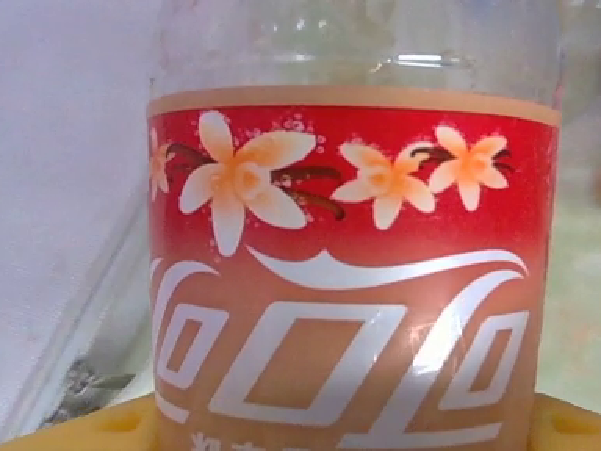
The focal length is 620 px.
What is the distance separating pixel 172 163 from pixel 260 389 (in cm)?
2.6

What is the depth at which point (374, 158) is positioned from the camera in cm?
5.9

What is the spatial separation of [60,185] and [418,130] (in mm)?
196

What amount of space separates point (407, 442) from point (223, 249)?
0.027 m

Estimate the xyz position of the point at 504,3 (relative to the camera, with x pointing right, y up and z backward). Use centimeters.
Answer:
(2.3, 2.5, -6.7)

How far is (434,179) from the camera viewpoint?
0.197ft

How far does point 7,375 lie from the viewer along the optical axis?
0.211 meters

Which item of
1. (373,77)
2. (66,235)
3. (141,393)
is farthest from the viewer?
(141,393)

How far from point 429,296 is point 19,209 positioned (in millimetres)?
203

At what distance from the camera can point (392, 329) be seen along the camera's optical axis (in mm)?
61

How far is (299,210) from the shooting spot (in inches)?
2.39

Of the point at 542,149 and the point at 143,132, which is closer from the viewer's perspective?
the point at 542,149

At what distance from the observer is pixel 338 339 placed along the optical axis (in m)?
0.061

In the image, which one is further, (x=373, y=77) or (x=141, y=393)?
(x=141, y=393)

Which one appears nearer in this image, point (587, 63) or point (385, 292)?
point (385, 292)

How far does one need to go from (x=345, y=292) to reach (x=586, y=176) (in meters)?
0.268

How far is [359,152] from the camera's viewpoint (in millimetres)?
59

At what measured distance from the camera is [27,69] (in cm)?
24.4

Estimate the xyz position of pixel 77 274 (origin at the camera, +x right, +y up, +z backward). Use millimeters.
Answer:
(-77, -17, -218)

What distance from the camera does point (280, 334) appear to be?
0.062 m

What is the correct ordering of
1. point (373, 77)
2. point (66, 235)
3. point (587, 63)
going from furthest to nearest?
point (587, 63) > point (66, 235) > point (373, 77)

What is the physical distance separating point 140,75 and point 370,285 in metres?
0.198

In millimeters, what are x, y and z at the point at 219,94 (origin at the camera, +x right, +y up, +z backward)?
(-8, 14, -65)
